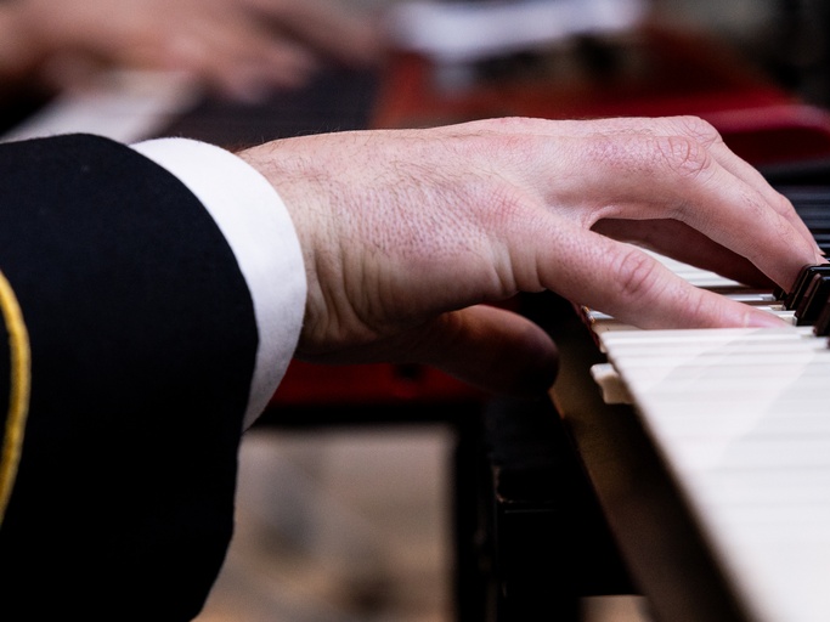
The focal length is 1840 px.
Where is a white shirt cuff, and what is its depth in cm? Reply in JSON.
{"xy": [249, 246], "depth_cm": 48.5}
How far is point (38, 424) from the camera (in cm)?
45.1
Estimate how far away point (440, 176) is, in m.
0.514
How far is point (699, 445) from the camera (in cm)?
41.1
